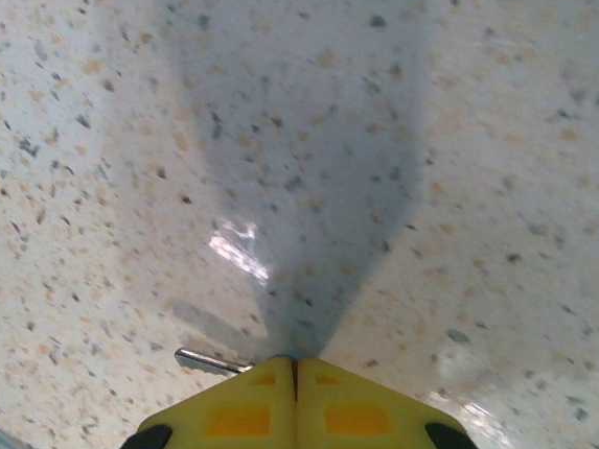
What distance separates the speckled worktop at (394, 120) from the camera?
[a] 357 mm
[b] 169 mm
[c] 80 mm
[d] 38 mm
c
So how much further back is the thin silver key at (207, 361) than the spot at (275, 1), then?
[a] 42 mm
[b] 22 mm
b
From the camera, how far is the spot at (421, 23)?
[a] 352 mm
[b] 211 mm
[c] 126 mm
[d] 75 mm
d
